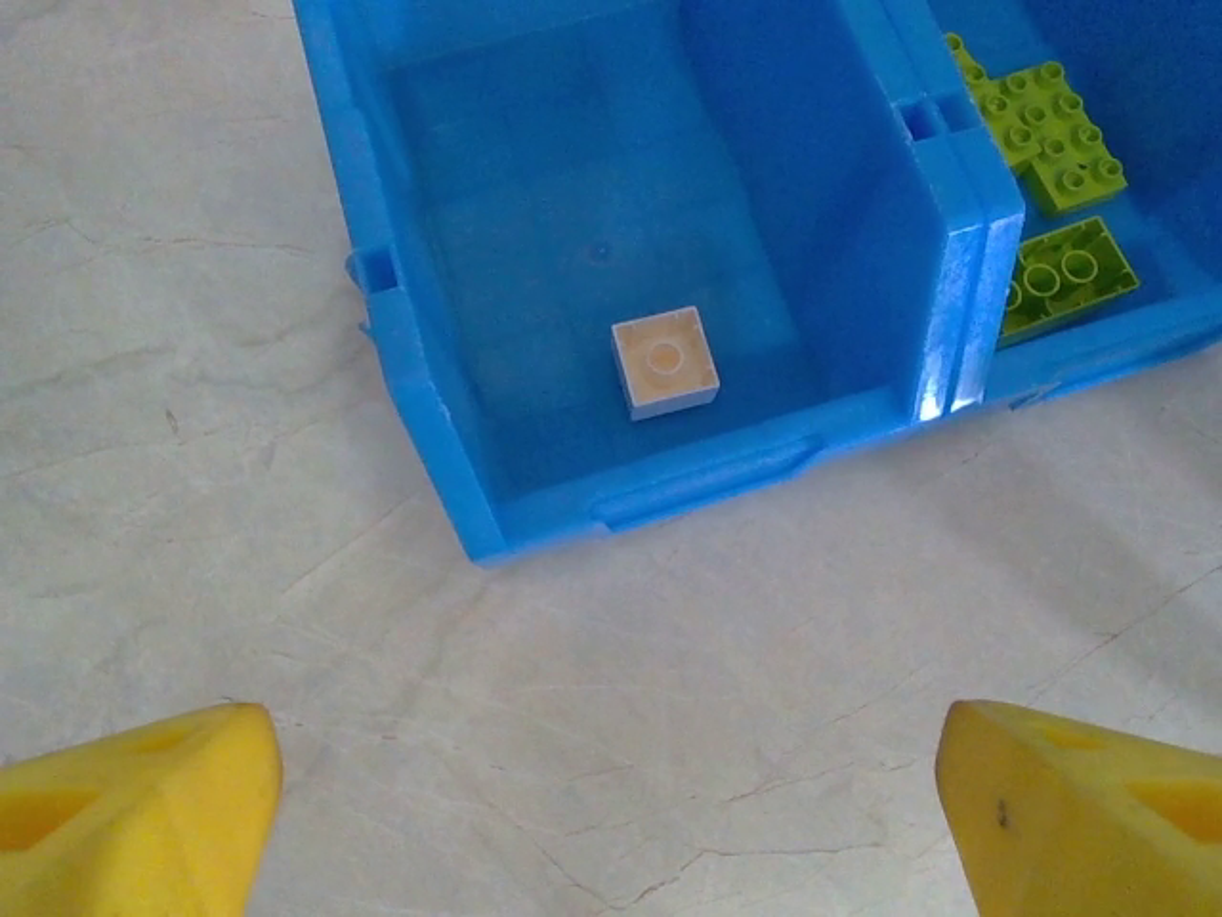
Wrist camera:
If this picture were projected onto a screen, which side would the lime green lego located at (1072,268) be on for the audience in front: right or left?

right

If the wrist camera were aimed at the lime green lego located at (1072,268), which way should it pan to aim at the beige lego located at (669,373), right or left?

left

